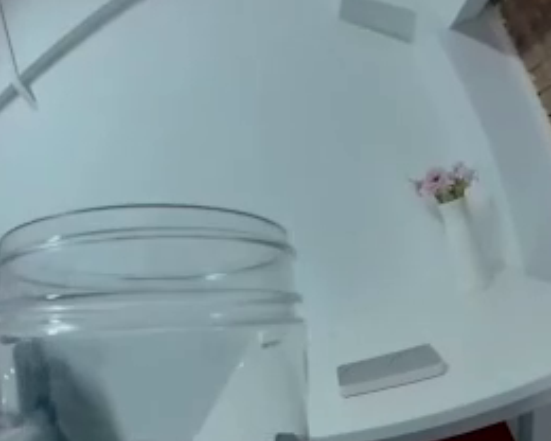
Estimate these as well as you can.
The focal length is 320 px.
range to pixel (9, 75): 109 cm.
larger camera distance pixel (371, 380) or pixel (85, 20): Pixel (85, 20).
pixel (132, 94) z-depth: 109 cm.
